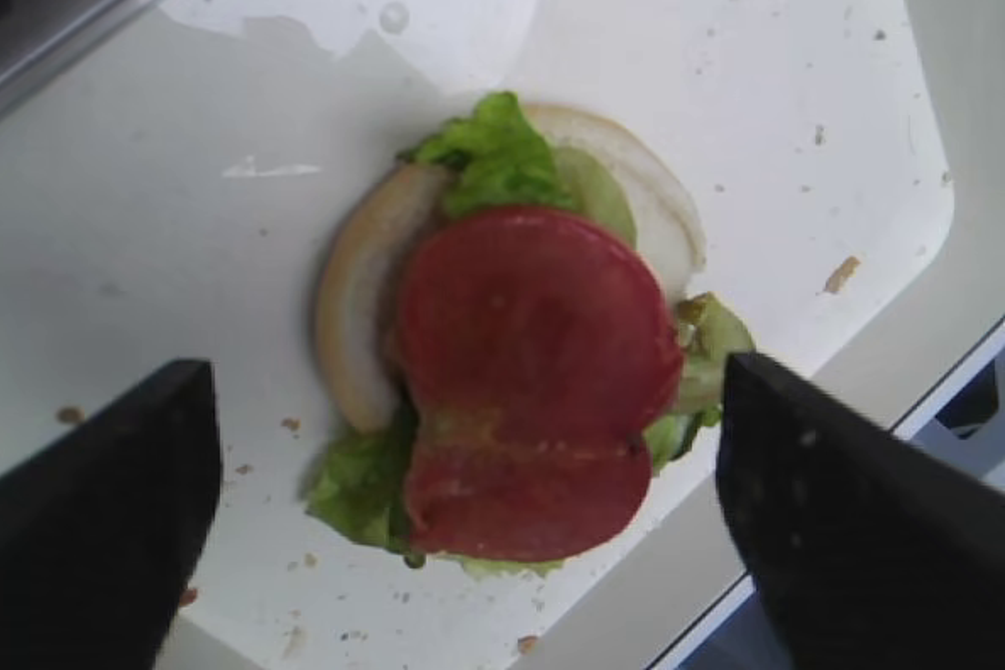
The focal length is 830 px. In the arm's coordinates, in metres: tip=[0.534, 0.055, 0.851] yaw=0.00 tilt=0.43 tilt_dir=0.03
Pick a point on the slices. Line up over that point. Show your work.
Slices: at (532, 400)
Going straight down, the gripper lands at: (385, 311)
Offset right in the picture ≈ 0.021 m
Offset up in the picture ≈ -0.015 m
Picture right, in the arm's axes = (cos(yaw), sin(yaw)) = (cos(0.00), sin(0.00)) = (1.000, 0.000)
Picture up, in the arm's axes = (-sin(yaw), cos(yaw)) = (0.000, 1.000)
Move = offset right * picture right + offset up * picture up = 0.021 * (1.000, 0.000) + (-0.015) * (0.000, 1.000) = (0.021, -0.015) m
New position = tip + move = (0.534, 0.055) + (0.021, -0.015) = (0.555, 0.040) m
Length of the move = sqrt(0.021^2 + (-0.015)^2) = 0.026 m
Lined up already (within 0.02 m)? 0.026 >= 0.02, so no
